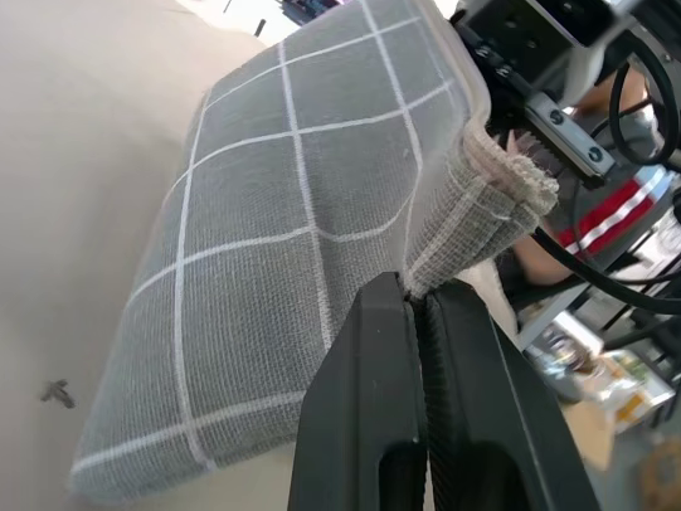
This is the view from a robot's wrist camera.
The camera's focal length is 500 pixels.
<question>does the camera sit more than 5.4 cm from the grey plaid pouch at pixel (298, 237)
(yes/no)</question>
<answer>Yes.</answer>
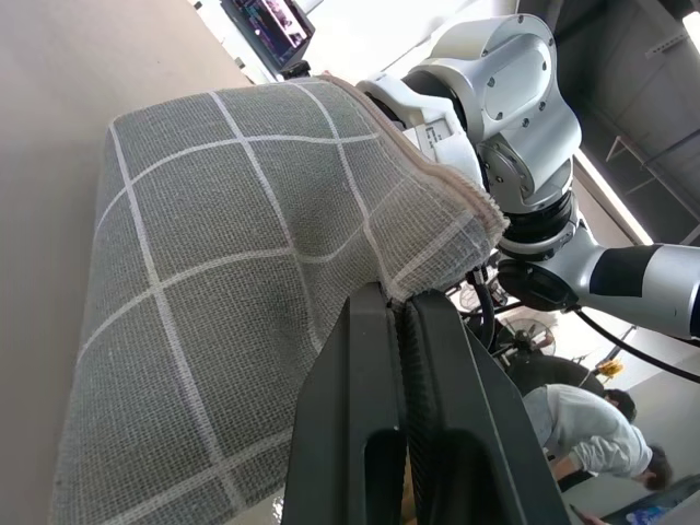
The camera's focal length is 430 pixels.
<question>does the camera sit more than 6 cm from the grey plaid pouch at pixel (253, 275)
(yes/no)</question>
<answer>Yes.</answer>
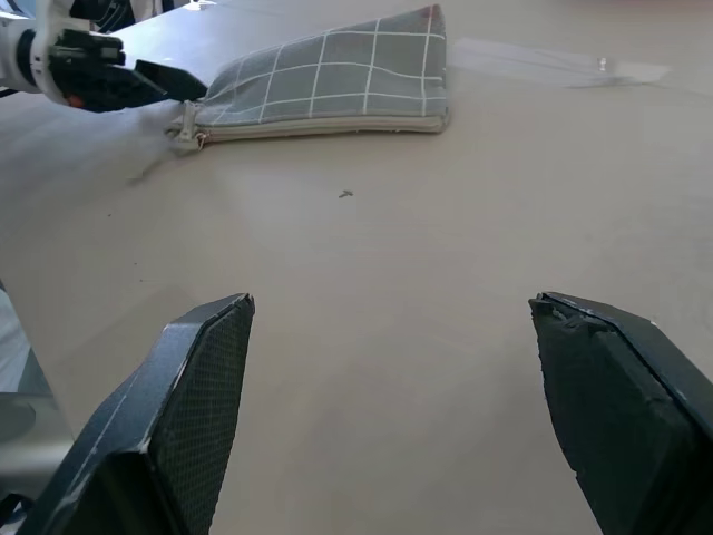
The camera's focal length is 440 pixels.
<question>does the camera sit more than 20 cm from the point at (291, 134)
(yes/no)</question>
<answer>Yes.</answer>
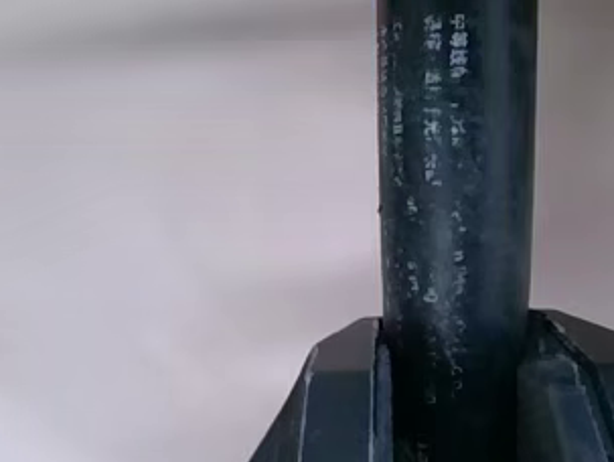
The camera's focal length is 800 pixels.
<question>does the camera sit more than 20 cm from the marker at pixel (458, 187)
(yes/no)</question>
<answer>No.</answer>
